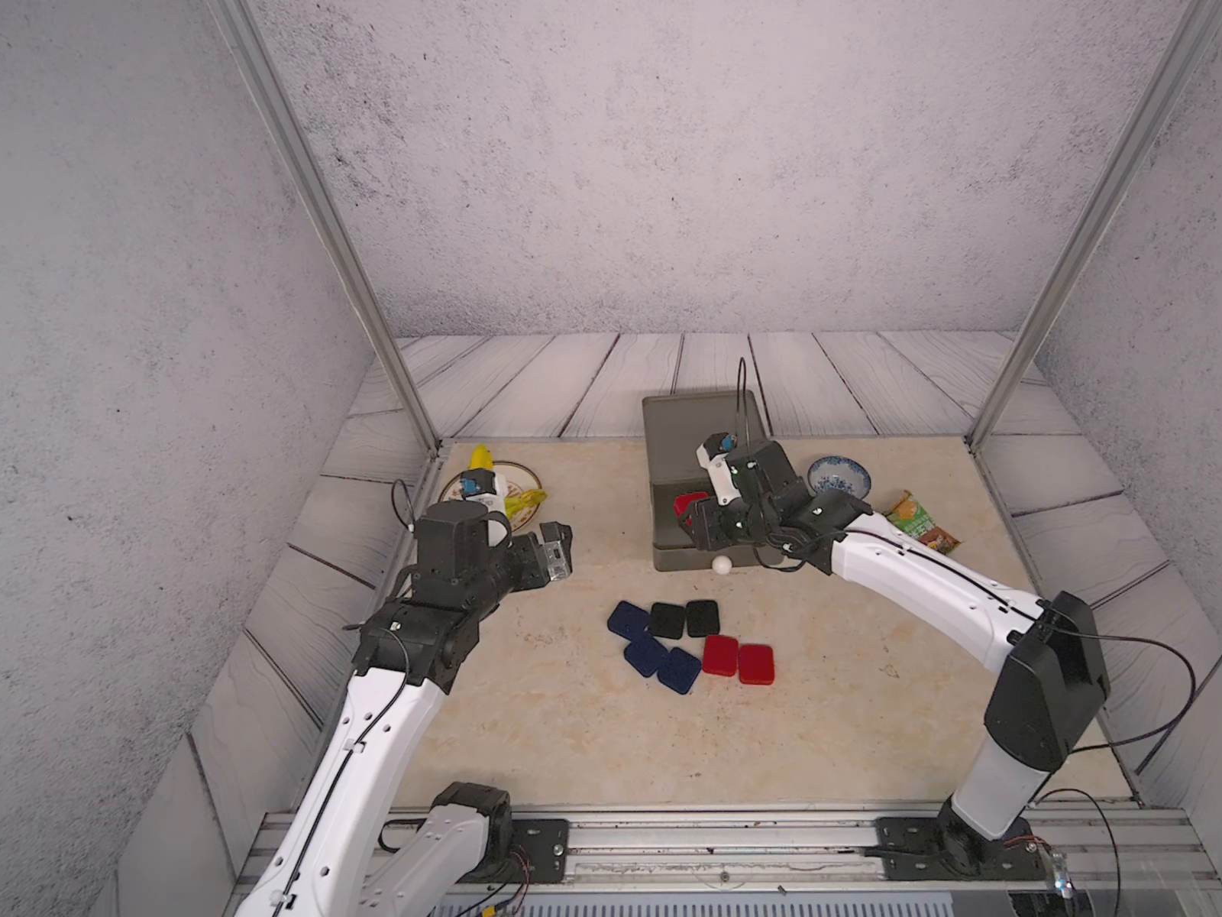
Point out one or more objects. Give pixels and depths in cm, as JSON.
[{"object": "aluminium mounting rail", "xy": [1097, 851], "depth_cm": 75.8}]
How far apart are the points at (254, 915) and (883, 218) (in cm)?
107.8
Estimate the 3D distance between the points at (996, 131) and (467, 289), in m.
0.859
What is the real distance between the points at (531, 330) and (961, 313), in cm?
79.0
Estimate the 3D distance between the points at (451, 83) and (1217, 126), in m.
0.980
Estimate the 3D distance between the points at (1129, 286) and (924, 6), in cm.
49.4
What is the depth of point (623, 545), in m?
1.087
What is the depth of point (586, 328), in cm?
107.1
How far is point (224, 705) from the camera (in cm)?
69.7
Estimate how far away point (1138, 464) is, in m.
0.845
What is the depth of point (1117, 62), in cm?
76.7
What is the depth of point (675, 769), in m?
0.818
